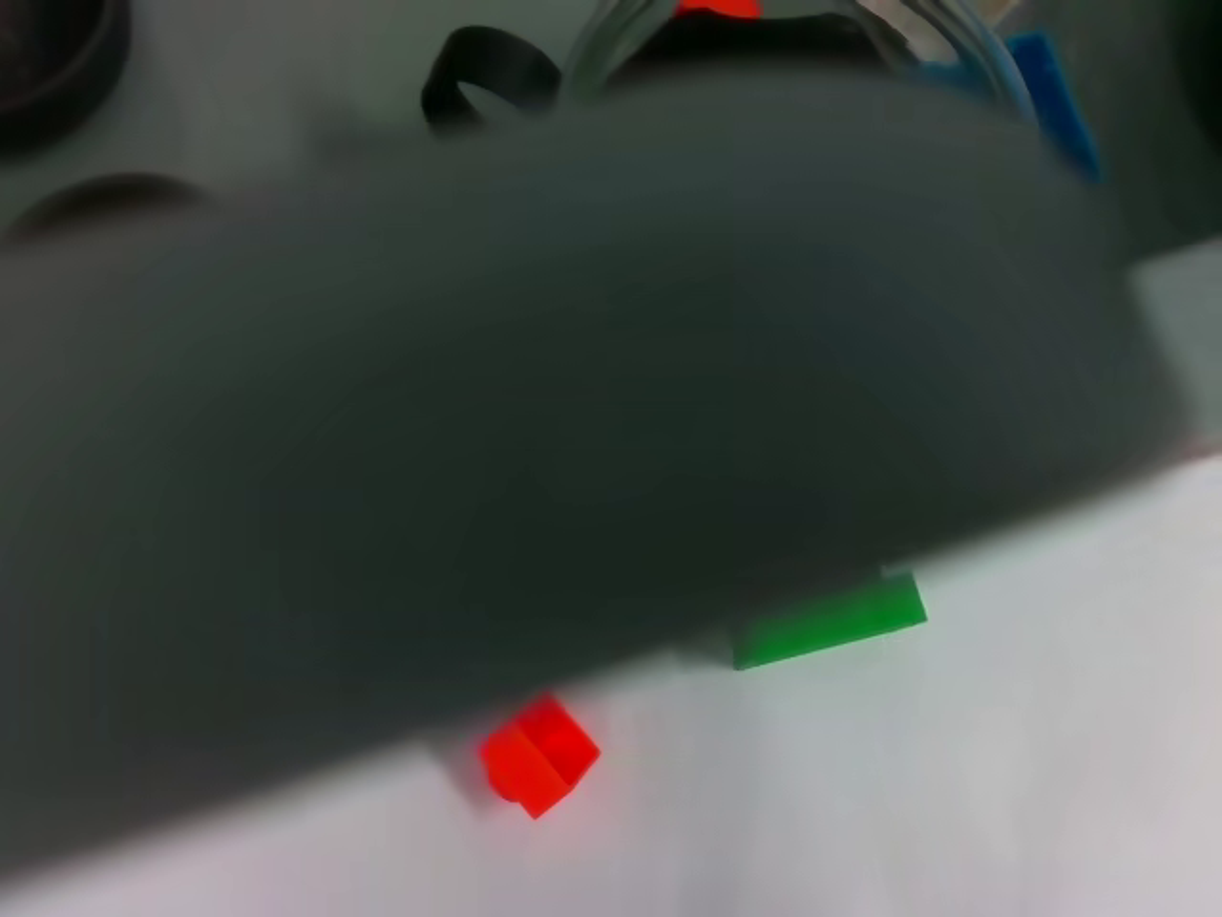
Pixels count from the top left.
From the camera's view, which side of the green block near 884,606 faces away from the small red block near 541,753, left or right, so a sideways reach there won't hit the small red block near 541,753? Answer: right
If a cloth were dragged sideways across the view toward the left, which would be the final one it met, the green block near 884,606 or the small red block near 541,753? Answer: the small red block
